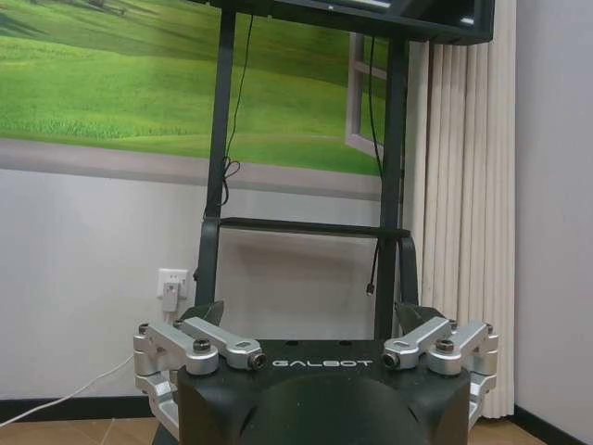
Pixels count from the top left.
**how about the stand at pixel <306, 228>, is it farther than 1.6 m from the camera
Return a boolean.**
False

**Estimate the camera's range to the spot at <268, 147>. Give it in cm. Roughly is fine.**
115

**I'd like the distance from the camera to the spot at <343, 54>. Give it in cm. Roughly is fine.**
121

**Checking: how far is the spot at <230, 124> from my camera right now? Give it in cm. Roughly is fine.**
113

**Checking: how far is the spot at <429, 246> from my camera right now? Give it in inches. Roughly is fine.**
43

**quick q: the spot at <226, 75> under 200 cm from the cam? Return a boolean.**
True

